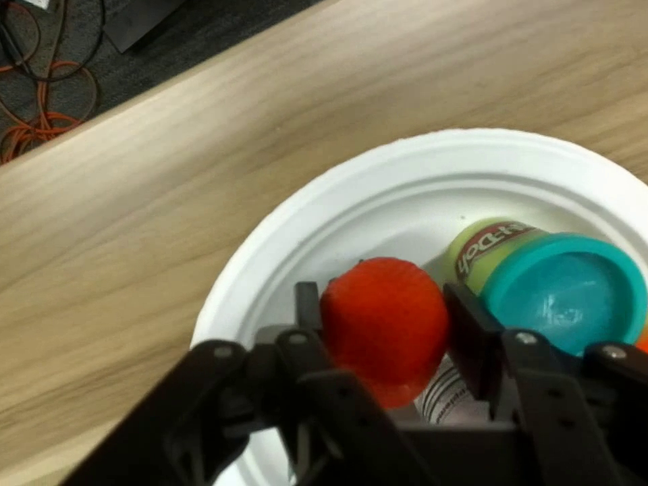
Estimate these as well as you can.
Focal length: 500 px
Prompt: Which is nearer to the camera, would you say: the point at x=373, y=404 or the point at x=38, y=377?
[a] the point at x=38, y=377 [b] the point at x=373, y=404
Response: b

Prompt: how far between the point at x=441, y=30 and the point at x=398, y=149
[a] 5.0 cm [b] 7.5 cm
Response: a

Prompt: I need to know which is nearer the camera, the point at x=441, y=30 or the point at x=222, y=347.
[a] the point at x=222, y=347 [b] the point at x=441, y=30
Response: a

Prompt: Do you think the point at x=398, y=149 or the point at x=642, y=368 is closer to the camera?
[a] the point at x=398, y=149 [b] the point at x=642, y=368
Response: b

